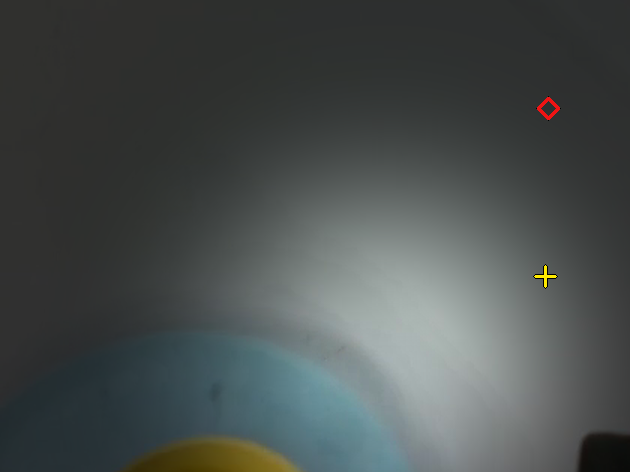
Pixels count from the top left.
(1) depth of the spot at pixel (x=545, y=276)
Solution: I'd say 37.2 centimeters.
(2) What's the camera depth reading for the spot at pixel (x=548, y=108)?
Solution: 39.0 centimeters.
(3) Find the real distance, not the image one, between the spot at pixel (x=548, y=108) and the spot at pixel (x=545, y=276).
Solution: Around 7.3 centimeters, point to point.
